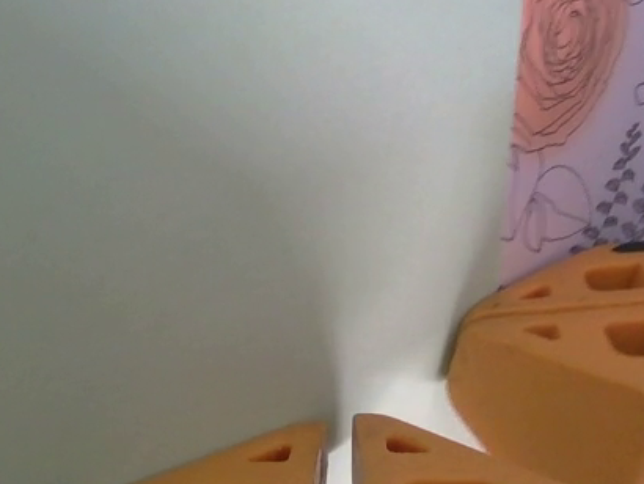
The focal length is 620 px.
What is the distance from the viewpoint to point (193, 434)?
0.078m

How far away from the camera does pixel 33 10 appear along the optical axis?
0.049 metres

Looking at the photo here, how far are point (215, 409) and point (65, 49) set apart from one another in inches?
1.84

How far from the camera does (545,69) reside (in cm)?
9.7

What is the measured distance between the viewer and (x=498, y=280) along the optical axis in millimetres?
111

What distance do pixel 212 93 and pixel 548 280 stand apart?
7.7 cm

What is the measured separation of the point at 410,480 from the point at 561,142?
6.6 cm

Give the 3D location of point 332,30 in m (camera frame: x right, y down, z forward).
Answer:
(0.001, -0.024, 0.069)

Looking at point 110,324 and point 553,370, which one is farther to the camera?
point 553,370

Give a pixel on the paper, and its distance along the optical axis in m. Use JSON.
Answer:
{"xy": [145, 123], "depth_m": 0.059}

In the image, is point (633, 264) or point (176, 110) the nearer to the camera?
point (176, 110)

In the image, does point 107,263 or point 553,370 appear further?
point 553,370

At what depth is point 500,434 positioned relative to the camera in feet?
0.329

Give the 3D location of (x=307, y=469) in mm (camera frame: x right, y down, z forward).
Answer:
(-2, 27, 75)

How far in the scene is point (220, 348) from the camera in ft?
0.249

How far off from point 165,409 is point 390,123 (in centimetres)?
4.5

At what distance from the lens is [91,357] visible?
0.065 meters

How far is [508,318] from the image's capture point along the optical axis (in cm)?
10.4
